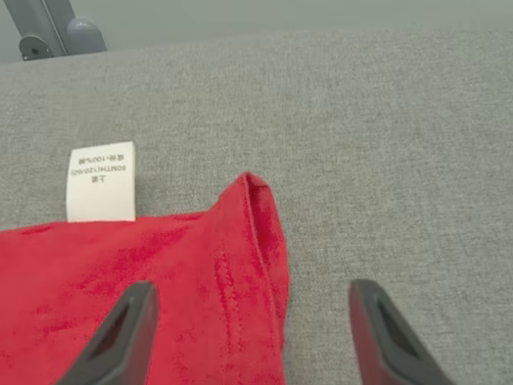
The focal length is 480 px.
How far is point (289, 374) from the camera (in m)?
0.16
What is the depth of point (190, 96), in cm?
25.5
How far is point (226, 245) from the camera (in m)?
0.16
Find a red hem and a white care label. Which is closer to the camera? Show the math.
Red hem: pixel (246, 374), depth: about 13.9 cm
White care label: pixel (101, 181), depth: about 18.9 cm
Comparison: 13.9 < 18.9
Answer: red hem
